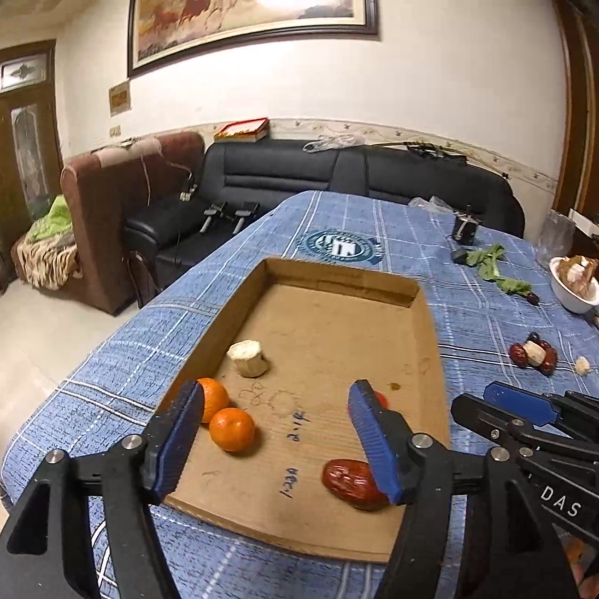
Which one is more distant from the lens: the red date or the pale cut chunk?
The pale cut chunk is further.

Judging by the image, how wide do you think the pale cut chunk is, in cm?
Probably around 3.0 cm.

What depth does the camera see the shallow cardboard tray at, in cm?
Around 35.2 cm.

